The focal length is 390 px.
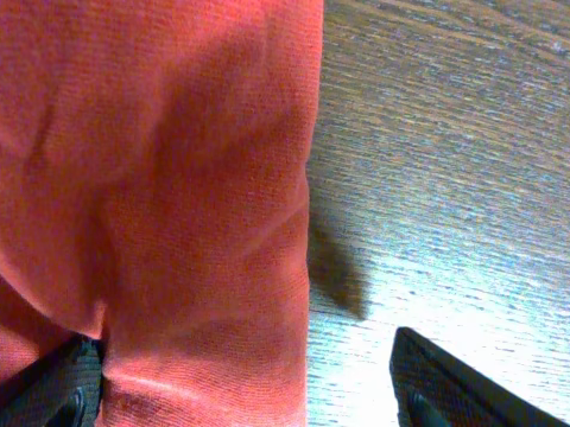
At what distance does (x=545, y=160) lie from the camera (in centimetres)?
10.3

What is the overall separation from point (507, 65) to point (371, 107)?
33mm

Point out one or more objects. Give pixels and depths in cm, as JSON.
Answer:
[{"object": "orange-red cloth", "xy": [106, 178], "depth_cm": 7.6}]

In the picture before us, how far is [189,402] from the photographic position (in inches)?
3.49

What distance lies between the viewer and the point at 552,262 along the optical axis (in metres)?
0.112

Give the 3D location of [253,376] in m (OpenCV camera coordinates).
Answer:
(-0.007, 0.038, 0.089)

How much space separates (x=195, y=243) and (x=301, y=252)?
25 millimetres

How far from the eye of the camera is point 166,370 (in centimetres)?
8.4

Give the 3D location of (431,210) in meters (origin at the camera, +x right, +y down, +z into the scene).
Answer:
(0.037, -0.001, 0.101)

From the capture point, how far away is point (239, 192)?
79 millimetres

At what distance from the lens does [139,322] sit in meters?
0.081

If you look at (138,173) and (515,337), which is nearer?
(138,173)

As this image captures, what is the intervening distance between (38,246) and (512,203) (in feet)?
0.372

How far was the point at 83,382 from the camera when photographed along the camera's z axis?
0.264 feet

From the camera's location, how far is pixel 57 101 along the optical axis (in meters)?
0.067

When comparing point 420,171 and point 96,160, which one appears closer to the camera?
point 96,160

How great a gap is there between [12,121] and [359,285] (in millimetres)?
87
